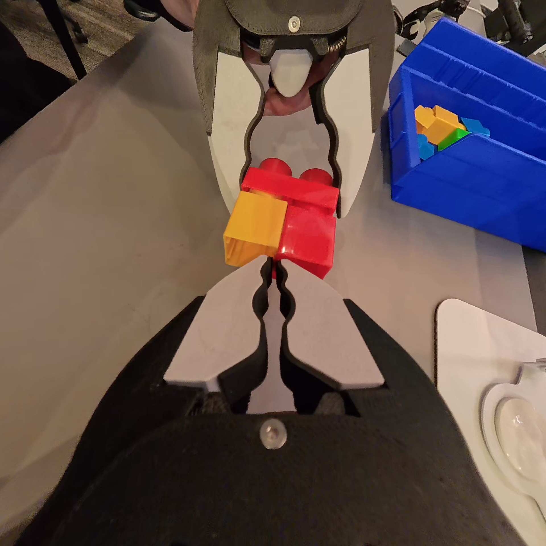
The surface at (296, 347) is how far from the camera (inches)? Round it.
about 3 in
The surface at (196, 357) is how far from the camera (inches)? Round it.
about 3 in
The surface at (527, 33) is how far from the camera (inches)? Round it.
about 22 in
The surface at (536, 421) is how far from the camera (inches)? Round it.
about 8 in
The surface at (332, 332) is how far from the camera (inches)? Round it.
about 3 in
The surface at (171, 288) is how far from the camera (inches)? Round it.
about 7 in
